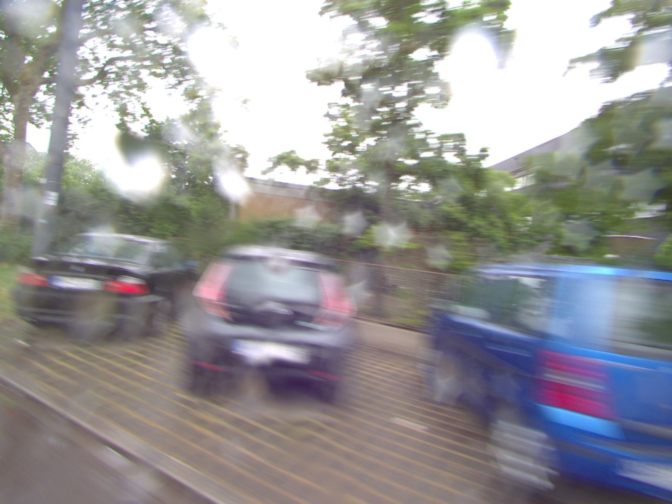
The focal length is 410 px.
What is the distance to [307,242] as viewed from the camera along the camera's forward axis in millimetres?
10447

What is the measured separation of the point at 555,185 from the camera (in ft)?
26.2

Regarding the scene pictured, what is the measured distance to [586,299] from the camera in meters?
2.71

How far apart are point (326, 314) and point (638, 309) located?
283 cm

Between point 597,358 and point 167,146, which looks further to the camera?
point 167,146

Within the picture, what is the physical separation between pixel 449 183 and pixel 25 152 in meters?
11.7

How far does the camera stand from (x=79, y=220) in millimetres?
15745

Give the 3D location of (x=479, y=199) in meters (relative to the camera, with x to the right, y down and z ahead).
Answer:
(6.40, -2.24, 18.69)

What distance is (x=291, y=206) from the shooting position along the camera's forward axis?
20244 mm

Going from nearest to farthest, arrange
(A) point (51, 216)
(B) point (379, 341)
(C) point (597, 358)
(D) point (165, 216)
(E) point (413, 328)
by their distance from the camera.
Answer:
(C) point (597, 358) → (B) point (379, 341) → (E) point (413, 328) → (A) point (51, 216) → (D) point (165, 216)

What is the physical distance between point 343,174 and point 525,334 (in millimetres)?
13471

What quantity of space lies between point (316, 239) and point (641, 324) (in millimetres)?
7249

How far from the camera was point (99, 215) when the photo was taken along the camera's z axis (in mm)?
14810

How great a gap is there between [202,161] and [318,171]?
5189 millimetres

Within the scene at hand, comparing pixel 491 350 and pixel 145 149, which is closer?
pixel 491 350

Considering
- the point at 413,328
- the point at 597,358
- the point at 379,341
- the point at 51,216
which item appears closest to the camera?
the point at 597,358

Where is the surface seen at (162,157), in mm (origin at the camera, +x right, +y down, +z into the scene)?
(-13017, -6842, 31030)

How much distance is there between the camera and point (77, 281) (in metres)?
5.02

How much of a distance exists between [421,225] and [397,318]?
761 centimetres

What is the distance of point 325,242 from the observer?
1019 centimetres

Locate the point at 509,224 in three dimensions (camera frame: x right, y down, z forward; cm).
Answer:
(774, -116, 1877)

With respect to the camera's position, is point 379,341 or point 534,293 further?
point 379,341

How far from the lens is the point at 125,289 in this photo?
204 inches
